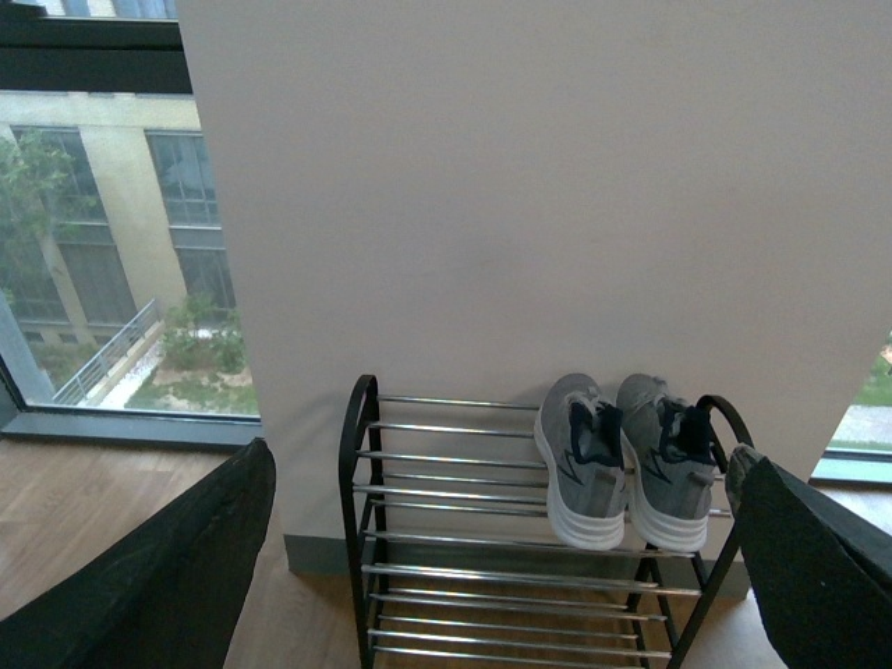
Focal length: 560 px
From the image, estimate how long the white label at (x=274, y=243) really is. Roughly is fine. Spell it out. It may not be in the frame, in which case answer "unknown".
unknown
Give the pixel coordinates of any shoes. It may not be in the frame, in which case answer "unknown".
(x=584, y=467)
